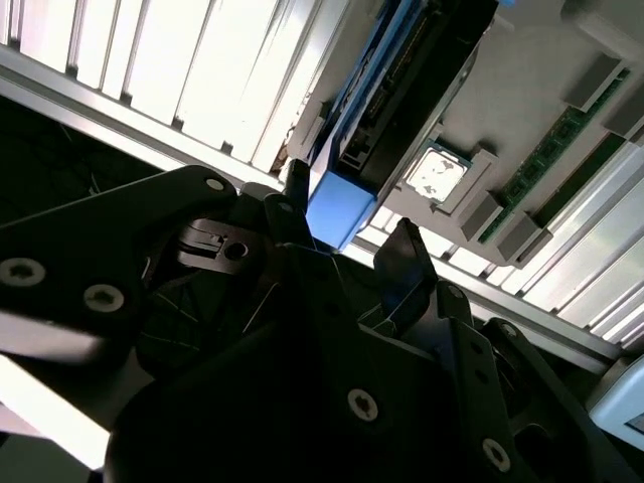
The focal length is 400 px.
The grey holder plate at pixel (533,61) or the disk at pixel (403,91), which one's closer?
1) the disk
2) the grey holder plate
1
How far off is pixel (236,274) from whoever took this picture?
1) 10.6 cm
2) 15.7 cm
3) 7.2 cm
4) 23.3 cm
1
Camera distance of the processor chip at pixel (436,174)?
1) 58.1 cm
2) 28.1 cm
2
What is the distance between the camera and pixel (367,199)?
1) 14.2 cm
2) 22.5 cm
1
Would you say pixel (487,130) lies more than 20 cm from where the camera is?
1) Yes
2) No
1
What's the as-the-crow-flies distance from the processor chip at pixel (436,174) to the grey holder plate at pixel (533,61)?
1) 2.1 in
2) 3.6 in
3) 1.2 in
2
